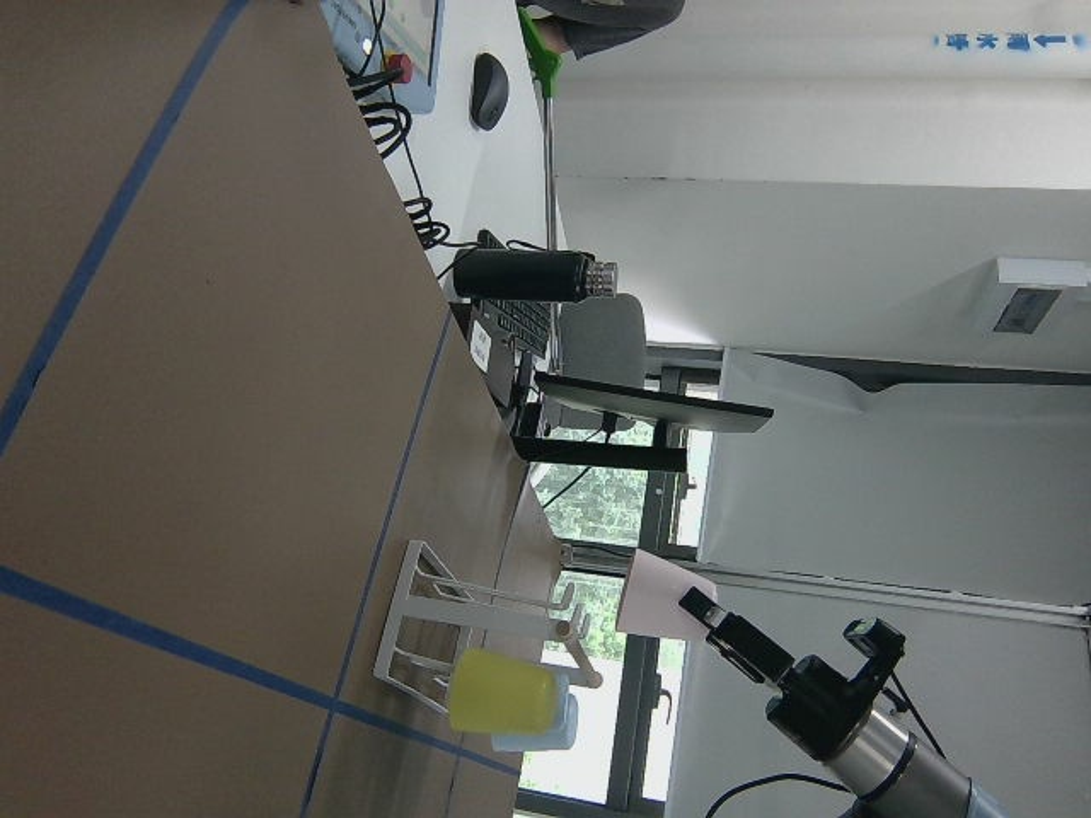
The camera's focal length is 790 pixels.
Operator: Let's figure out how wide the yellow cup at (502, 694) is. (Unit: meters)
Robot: 0.063 meters.
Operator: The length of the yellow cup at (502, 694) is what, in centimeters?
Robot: 9.5 centimeters.
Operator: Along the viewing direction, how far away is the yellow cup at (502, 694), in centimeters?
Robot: 69.4 centimeters.
